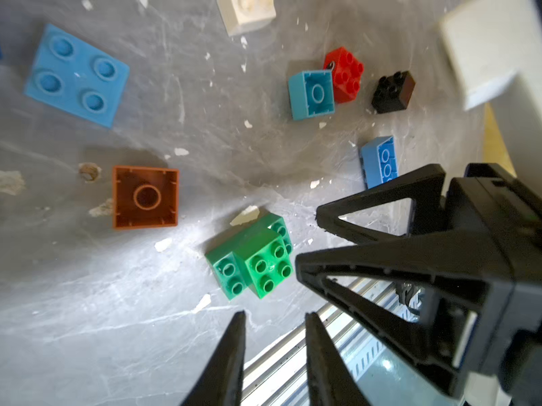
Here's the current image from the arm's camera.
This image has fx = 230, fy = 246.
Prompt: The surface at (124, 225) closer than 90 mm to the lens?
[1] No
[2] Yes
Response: 1

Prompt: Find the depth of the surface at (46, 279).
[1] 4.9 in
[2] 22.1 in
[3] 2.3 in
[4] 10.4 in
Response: 1

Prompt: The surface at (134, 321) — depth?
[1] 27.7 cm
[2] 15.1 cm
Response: 2

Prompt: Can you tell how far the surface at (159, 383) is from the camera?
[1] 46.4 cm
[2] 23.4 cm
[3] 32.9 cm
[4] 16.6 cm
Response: 4

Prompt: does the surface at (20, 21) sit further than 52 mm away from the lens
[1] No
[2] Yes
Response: 2

